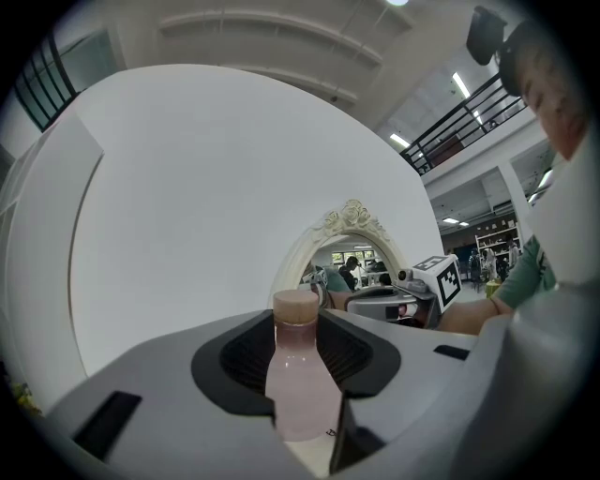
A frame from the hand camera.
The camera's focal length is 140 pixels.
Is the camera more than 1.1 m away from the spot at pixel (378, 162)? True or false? false
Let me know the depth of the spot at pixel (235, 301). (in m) 0.285 m
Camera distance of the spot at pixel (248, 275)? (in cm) 30.8 cm
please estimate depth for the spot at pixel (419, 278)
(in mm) 199 mm
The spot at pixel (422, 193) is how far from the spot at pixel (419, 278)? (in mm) 972 mm
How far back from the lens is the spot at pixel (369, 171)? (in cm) 58.1 cm
